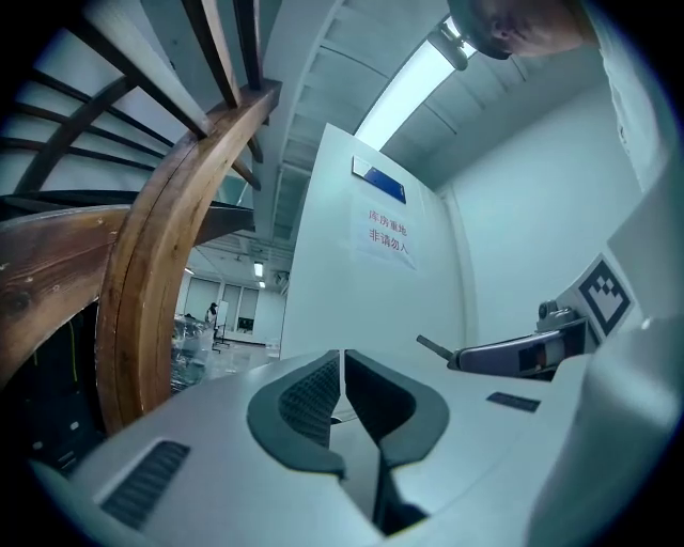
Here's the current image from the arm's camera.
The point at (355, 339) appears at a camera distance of 400 mm.
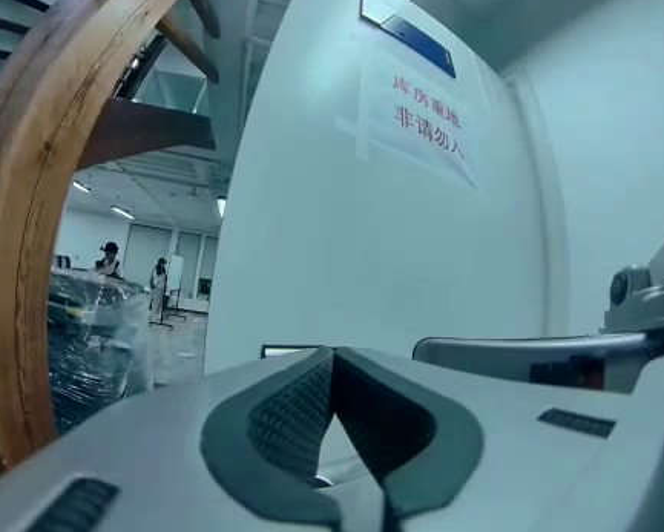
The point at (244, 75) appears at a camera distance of 1058 mm.
